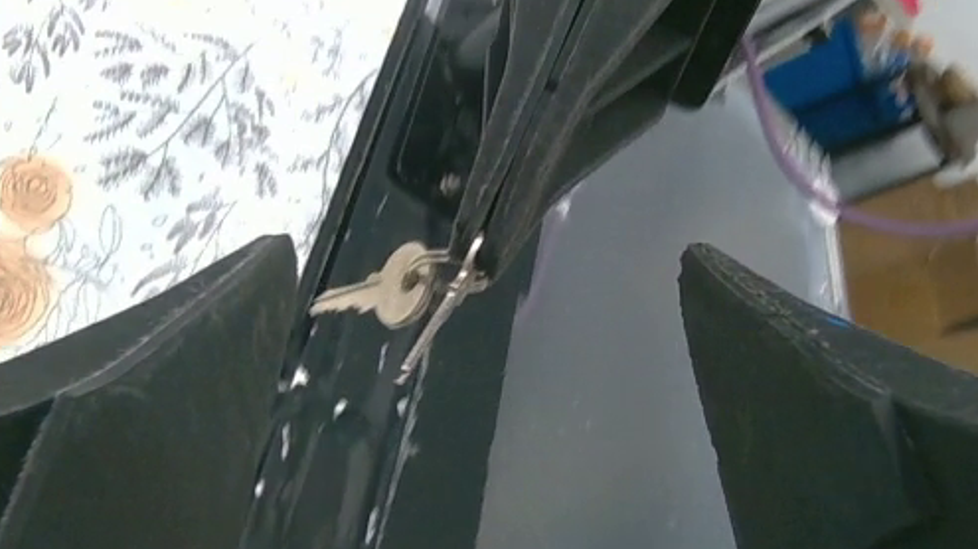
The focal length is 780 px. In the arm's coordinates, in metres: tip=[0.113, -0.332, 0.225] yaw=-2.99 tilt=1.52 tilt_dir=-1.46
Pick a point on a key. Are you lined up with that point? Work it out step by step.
Key: at (396, 293)
Going straight down, the gripper lands at: (82, 459)
Error right in the picture ≈ 0.005 m
Error up in the picture ≈ 0.005 m
Picture right, in the arm's axes = (cos(yaw), sin(yaw)) = (cos(-2.99), sin(-2.99)) = (-0.989, -0.151)
Picture up, in the arm's axes = (-sin(yaw), cos(yaw)) = (0.151, -0.989)
Move = error right * picture right + error up * picture up = 0.005 * (-0.989, -0.151) + 0.005 * (0.151, -0.989) = (-0.004, -0.006) m
Target = tip + move = (0.113, -0.332) + (-0.004, -0.006) = (0.109, -0.338) m
Length of the move = sqrt((-0.004)^2 + (-0.006)^2) = 0.007 m
Lined up (within 0.02 m)? 0.007 < 0.02, so yes
